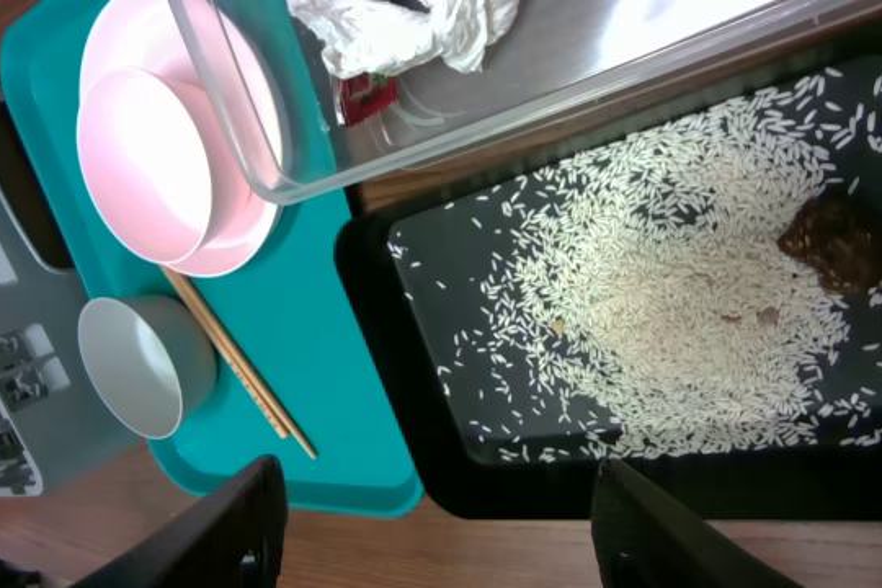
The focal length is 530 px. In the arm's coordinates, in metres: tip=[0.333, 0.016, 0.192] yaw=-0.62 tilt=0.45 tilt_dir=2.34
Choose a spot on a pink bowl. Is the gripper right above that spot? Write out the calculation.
Pink bowl: at (167, 185)
Going straight down, the gripper lands at: (608, 240)
Offset right in the image ≈ -0.311 m
Offset up in the image ≈ 0.005 m
Image right, in the arm's axes = (cos(yaw), sin(yaw)) = (cos(-0.62), sin(-0.62)) = (0.814, -0.581)
Image up, in the arm's axes = (-sin(yaw), cos(yaw)) = (0.581, 0.814)
Move = offset right × image right + offset up × image up = -0.311 × (0.814, -0.581) + 0.005 × (0.581, 0.814) = (-0.250, 0.185) m
Target = tip + move = (0.333, 0.016) + (-0.250, 0.185) = (0.083, 0.201) m
Distance to move = √((-0.250)² + 0.185²) = 0.311 m
Lined up (within 0.02 m)? 0.311 ≥ 0.02, so no
